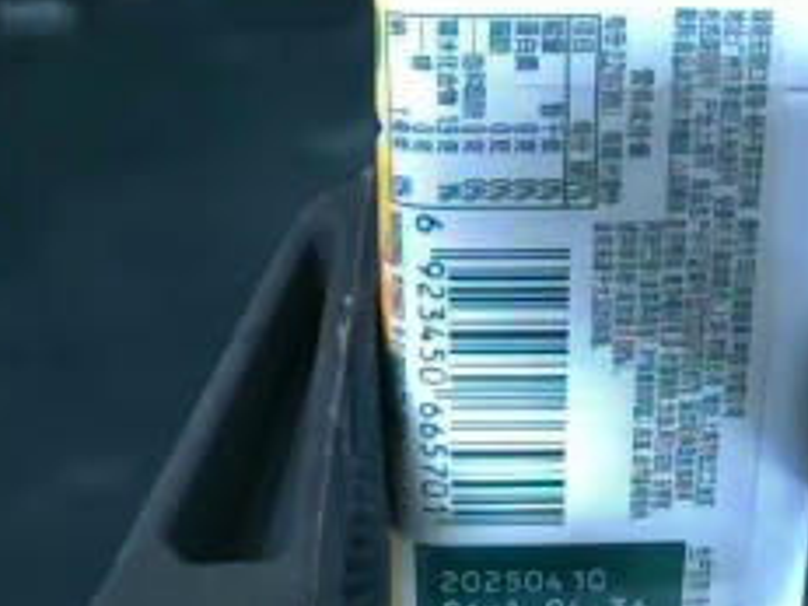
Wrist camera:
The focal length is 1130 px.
<question>To bring the bottle @ x=634, y=22 horizontally closer to the barcode, is moving it rightward in the image the wrong way?</question>
<answer>yes</answer>
<question>Of the two sideways gaps around the bottle @ x=634, y=22, is the gap to the left border the larger one?</question>
<answer>yes</answer>
